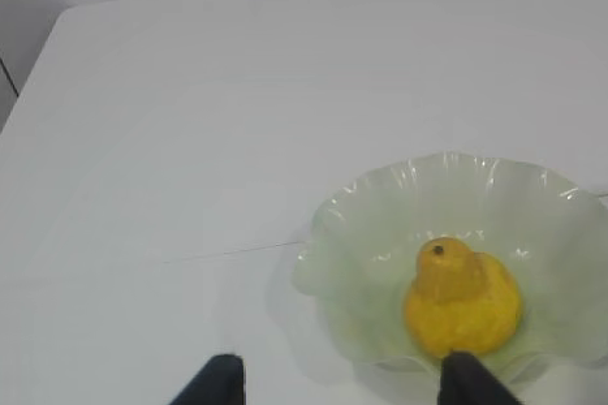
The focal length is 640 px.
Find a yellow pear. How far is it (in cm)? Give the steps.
Pixel: (461, 304)
Endpoints: (410, 287), (518, 322)
Size in pixels = sqrt((518 - 410)^2 + (322 - 287)^2) = 114 px
True size ≈ 6.8 cm
Depth = focal length * true size / size in pixels = 640 * 6.8 / 114 = 38.2 cm
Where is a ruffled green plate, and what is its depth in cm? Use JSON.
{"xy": [361, 219], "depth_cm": 48.3}
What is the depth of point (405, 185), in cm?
49.6
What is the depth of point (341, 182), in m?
0.581
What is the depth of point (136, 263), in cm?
52.6
